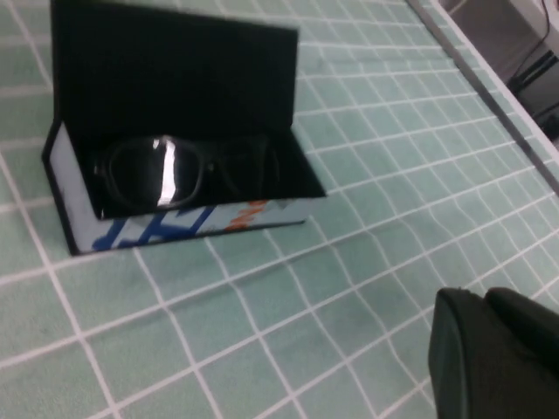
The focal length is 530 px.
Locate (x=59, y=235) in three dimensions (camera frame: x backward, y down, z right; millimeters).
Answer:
(-274, 10, -112)

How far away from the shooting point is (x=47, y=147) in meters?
0.295

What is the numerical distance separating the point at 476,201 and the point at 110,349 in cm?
35.5

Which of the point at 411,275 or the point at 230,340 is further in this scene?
the point at 411,275

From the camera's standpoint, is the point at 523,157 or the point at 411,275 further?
the point at 523,157

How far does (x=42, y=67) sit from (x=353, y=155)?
0.770 feet

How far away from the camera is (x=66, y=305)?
254 millimetres

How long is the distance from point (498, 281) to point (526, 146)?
0.756 ft

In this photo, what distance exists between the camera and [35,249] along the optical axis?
26.3cm

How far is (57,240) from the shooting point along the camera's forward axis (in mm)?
272

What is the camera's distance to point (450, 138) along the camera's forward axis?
519 mm

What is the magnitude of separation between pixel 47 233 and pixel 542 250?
424 mm

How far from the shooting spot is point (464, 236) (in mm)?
443

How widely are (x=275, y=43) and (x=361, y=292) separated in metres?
0.172

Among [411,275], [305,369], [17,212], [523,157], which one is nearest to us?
[17,212]

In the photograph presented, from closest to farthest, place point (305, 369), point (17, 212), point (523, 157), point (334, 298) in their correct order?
point (17, 212)
point (305, 369)
point (334, 298)
point (523, 157)

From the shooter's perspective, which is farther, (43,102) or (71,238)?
(43,102)

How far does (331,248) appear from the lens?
36.2 cm

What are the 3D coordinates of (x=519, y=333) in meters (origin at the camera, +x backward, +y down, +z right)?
(-0.091, 0.020, 0.041)

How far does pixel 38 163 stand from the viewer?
29.2 centimetres

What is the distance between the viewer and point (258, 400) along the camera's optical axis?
0.275m

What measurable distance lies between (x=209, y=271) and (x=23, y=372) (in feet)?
0.360

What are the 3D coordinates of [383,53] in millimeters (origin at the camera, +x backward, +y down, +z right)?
(-549, -169, 110)
